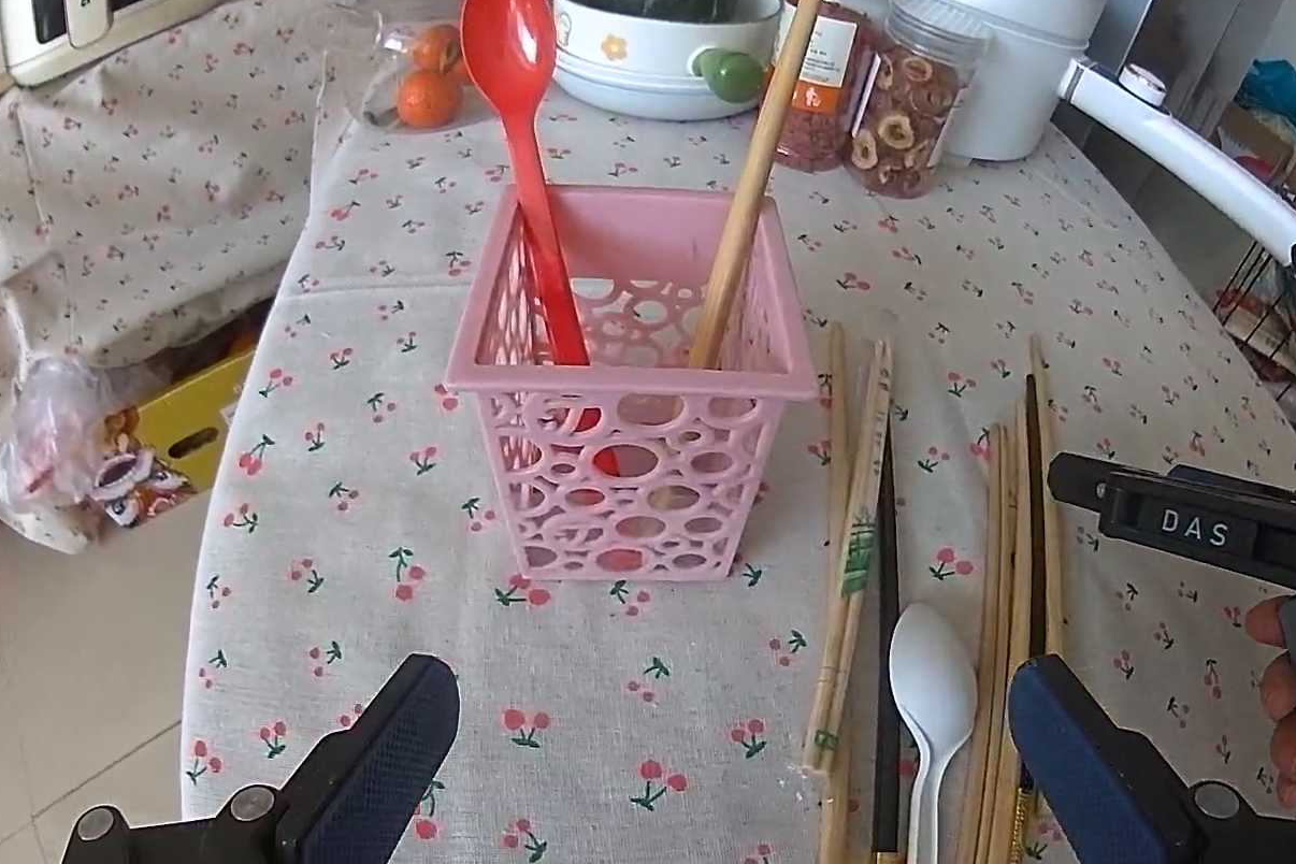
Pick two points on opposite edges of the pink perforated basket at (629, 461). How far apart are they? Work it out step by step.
Actual span ≈ 7.6 cm
Opposite edges: (445, 383), (816, 383)
Span in the image = 816 − 445 = 371 px
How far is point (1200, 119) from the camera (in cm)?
90.0
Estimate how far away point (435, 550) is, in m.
0.204
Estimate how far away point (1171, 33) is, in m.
0.509
